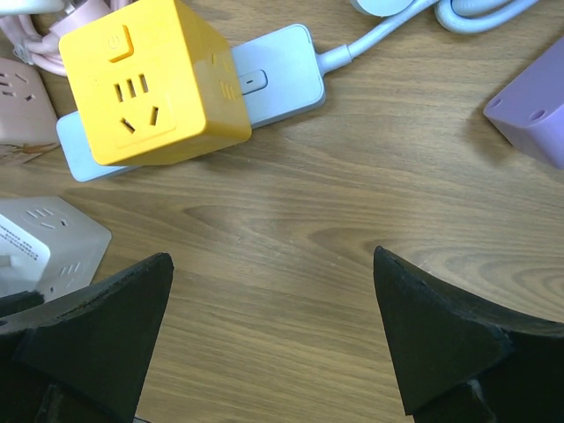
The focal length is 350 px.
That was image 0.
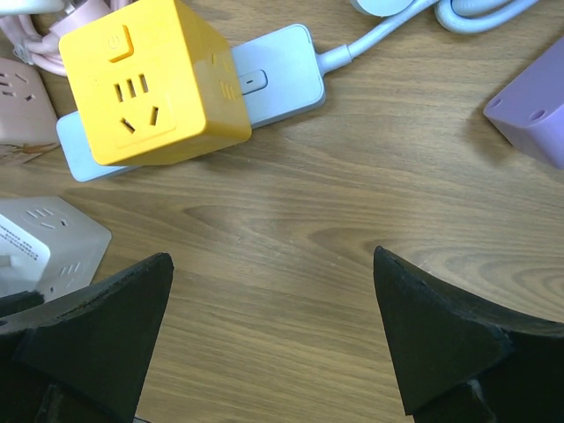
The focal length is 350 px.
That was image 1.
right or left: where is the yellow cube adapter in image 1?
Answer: left
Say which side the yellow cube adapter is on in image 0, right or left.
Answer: left
